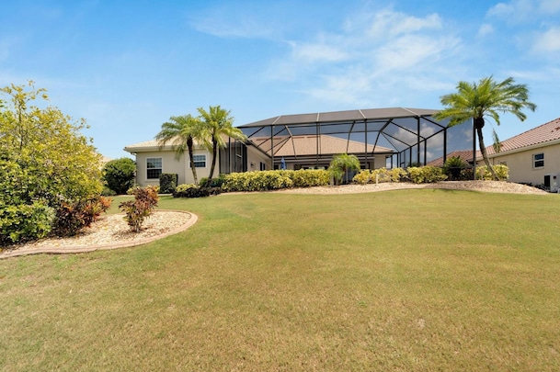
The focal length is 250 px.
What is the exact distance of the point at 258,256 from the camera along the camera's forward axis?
5.04 metres

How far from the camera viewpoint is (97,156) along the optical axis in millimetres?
7989

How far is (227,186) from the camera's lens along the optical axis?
15.4 meters

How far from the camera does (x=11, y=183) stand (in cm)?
585

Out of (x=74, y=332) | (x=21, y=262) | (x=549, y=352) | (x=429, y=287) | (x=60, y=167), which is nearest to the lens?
(x=549, y=352)

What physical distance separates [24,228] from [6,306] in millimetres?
3125

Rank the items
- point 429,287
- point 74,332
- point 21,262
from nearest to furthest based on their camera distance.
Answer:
point 74,332 → point 429,287 → point 21,262

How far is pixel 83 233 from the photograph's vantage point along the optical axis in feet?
22.0

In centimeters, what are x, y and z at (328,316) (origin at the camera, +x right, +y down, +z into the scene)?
(62, 166, 314)

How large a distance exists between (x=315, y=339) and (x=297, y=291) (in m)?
0.95

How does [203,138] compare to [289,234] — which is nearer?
[289,234]

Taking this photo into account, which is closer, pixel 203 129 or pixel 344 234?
pixel 344 234

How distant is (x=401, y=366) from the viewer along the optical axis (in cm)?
242

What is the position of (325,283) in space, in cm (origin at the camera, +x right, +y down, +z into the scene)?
(72, 153, 390)

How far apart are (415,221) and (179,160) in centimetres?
1679

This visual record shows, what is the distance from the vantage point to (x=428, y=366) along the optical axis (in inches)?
94.4

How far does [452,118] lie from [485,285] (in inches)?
556

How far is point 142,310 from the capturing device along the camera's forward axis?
3440mm

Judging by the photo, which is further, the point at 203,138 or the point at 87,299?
the point at 203,138

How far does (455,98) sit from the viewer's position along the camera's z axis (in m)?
14.1

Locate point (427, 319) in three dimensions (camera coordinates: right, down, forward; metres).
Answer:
(1.80, 1.63, 3.04)

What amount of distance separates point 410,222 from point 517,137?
2241 centimetres

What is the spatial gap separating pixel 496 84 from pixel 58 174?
1986 centimetres
